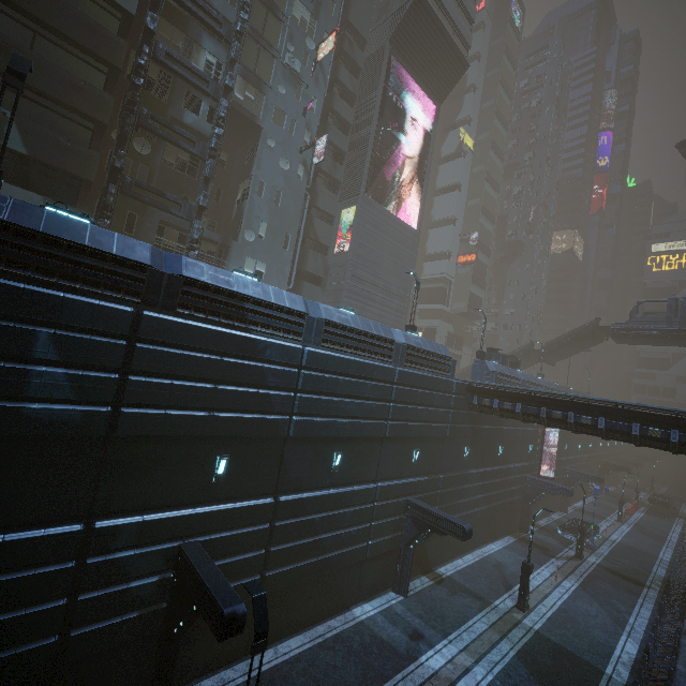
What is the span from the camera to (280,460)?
1372 centimetres

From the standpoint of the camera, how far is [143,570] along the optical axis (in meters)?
10.2

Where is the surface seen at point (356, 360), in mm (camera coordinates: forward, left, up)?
(15805, -617, -815)

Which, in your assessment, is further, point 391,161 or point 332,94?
point 391,161

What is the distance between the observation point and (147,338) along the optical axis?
32.8 ft

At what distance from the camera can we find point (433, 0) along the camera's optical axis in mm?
31875

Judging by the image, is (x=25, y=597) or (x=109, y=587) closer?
(x=25, y=597)

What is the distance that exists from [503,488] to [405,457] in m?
14.0

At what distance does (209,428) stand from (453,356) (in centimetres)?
5341

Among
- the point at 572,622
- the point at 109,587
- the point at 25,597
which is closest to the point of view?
the point at 25,597

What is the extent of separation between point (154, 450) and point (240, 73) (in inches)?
1040

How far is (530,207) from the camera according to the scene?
224 ft

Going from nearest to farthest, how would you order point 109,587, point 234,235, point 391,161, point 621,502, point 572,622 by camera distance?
point 109,587 → point 572,622 → point 234,235 → point 621,502 → point 391,161

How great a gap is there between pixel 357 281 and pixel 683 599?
3049cm

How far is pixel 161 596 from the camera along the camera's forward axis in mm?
10625

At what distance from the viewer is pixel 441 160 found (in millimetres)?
61438

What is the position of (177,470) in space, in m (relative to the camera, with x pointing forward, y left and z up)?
(10.96, 5.29, -4.06)

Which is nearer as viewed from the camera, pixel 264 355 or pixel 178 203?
pixel 264 355

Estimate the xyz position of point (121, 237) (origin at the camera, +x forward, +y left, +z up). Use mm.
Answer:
(10297, 6645, 3170)

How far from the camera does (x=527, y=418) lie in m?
20.2

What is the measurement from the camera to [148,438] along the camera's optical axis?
10352 millimetres

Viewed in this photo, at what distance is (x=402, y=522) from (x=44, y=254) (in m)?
19.2

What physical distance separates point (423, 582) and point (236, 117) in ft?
109
